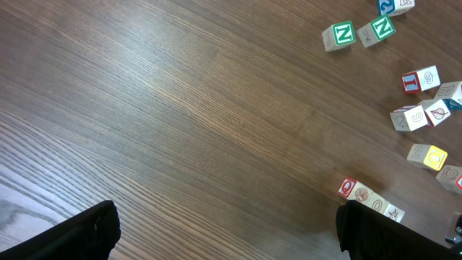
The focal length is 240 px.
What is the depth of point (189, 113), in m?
0.336
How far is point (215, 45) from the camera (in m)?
0.337
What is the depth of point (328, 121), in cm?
35.4
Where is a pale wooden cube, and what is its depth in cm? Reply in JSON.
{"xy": [408, 115], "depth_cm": 33.3}
